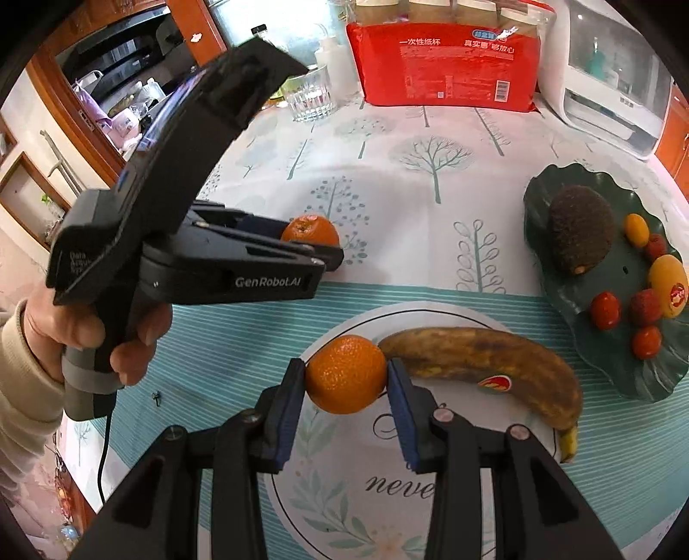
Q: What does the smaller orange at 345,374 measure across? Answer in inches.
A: 1.5 inches
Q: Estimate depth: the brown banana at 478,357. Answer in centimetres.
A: 12.5 centimetres
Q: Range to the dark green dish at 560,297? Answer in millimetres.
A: 135 millimetres
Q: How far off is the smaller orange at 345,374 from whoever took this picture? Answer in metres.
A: 0.107 metres
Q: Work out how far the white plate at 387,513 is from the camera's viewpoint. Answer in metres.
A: 0.120 metres
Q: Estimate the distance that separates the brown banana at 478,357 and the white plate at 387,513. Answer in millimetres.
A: 111 millimetres
